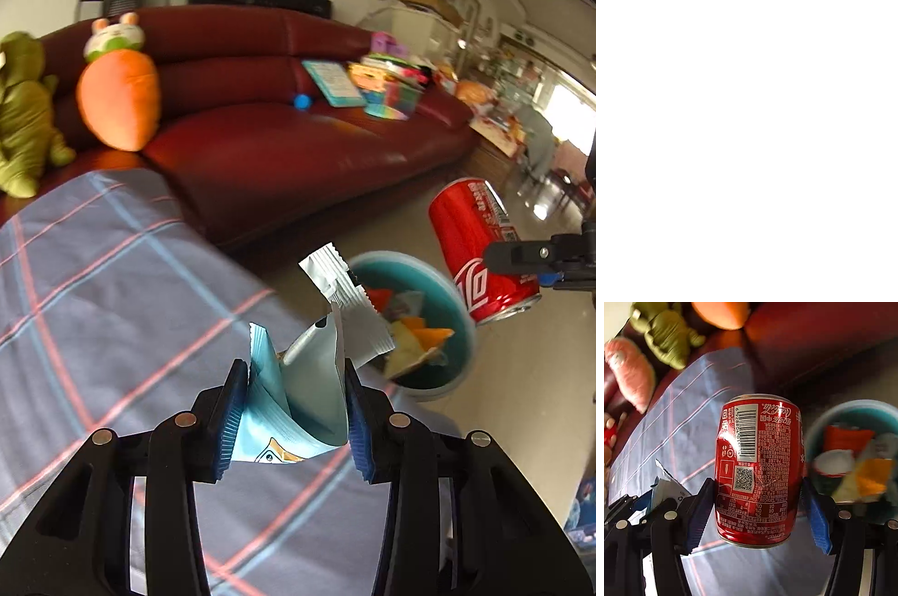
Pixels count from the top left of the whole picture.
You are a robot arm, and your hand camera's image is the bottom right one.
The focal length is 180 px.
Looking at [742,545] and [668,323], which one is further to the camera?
[668,323]

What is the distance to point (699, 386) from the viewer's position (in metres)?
0.468

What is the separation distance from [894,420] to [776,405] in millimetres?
276

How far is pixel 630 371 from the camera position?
2.574 ft

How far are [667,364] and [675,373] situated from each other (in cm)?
17.2

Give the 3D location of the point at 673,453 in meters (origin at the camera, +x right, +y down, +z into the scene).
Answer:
(-0.198, 0.012, 0.423)

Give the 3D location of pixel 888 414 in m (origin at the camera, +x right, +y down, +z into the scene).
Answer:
(0.241, -0.057, 0.237)

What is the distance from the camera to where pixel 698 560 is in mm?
273

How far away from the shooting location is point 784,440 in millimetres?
100

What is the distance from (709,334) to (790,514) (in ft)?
3.100

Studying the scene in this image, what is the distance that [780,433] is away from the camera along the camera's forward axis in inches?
3.90

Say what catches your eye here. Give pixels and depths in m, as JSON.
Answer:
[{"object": "dented red cola can", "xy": [758, 470], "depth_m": 0.097}]

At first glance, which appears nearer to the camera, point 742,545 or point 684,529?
point 684,529

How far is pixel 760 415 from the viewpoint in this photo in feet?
0.324

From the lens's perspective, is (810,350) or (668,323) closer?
(810,350)

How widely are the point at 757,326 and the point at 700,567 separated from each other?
2.518 feet

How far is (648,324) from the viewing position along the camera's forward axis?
1.975ft

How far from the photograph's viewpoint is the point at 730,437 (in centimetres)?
10.7
